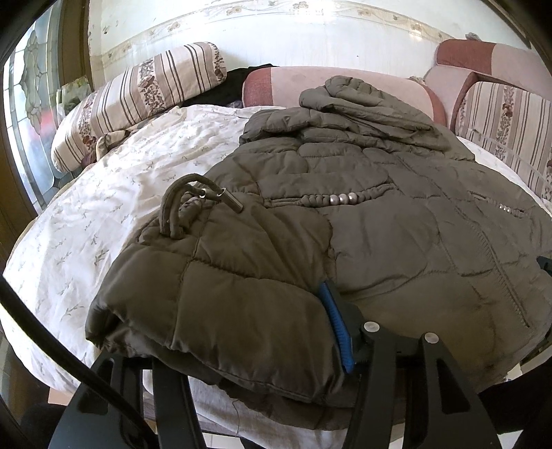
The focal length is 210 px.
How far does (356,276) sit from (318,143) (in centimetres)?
23.1

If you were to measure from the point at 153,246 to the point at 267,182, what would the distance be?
13.4 cm

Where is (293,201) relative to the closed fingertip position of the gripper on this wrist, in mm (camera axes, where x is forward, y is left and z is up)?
(44, -16, 61)

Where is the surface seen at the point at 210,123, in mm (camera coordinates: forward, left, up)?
(536, 184, 313)

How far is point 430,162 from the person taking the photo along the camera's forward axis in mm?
254

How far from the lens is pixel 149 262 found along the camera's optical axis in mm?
76

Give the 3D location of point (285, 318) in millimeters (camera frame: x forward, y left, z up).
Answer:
(80, -4, -34)

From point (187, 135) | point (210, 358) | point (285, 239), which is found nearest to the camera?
point (210, 358)

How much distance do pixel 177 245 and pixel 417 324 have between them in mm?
126

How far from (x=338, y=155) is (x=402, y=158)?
0.380 feet

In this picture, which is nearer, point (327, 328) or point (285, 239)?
point (327, 328)

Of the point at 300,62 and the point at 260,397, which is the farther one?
the point at 300,62

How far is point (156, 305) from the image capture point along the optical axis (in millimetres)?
66

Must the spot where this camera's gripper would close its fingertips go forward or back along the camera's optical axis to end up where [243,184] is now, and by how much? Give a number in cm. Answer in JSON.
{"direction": "forward", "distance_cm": 6.1}

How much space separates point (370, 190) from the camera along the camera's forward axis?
183 millimetres

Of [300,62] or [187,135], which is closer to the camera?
[187,135]

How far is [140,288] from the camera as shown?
0.219ft

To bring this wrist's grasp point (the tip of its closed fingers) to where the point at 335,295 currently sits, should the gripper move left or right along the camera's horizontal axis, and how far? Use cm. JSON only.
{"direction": "right", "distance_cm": 3.0}

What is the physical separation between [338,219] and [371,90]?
401mm

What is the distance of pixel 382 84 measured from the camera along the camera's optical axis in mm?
545

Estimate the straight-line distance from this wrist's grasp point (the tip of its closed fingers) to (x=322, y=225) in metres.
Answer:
0.055

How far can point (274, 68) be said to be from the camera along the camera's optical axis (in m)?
0.593

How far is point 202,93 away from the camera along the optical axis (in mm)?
606

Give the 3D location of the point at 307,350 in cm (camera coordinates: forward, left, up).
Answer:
(7.2, -1.3, -4.5)

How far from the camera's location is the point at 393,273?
0.111 m

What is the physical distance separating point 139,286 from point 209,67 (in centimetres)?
74.3

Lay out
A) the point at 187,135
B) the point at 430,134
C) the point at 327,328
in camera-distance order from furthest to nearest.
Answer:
the point at 187,135, the point at 430,134, the point at 327,328
